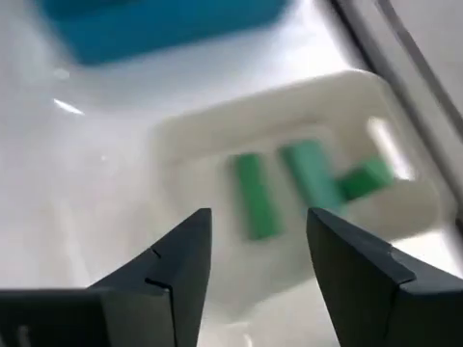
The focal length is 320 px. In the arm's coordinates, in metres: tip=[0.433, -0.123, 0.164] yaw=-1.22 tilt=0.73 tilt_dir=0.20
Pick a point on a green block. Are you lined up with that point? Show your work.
Green block: at (261, 213)
Where the gripper would land if it went straight down: (223, 262)
Offset right in the image ≈ 0.030 m
Offset up in the image ≈ 0.039 m
Image right, in the arm's axes = (cos(yaw), sin(yaw)) = (cos(-1.22), sin(-1.22)) = (0.344, -0.939)
Image up, in the arm's axes = (-sin(yaw), cos(yaw)) = (0.939, 0.344)
Move = offset right · image right + offset up · image up = 0.030 · (0.344, -0.939) + 0.039 · (0.939, 0.344) = (0.047, -0.015) m
Goal = tip + move = (0.433, -0.123) + (0.047, -0.015) = (0.480, -0.138) m
Length of the move = √(0.047² + (-0.015)²) = 0.049 m
Lined up (within 0.02 m)? 0.049 ≥ 0.02, so no
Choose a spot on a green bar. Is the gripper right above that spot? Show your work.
Green bar: at (304, 157)
Where the gripper would land if it went straight down: (223, 262)
Offset right in the image ≈ 0.065 m
Offset up in the image ≈ 0.086 m
Image right, in the arm's axes = (cos(yaw), sin(yaw)) = (cos(-1.22), sin(-1.22)) = (0.344, -0.939)
Image up, in the arm's axes = (-sin(yaw), cos(yaw)) = (0.939, 0.344)
Move = offset right · image right + offset up · image up = 0.065 · (0.344, -0.939) + 0.086 · (0.939, 0.344) = (0.103, -0.031) m
Goal = tip + move = (0.433, -0.123) + (0.103, -0.031) = (0.536, -0.154) m
Length of the move = √(0.103² + (-0.031)²) = 0.108 m
Lined up (within 0.02 m)? 0.108 ≥ 0.02, so no
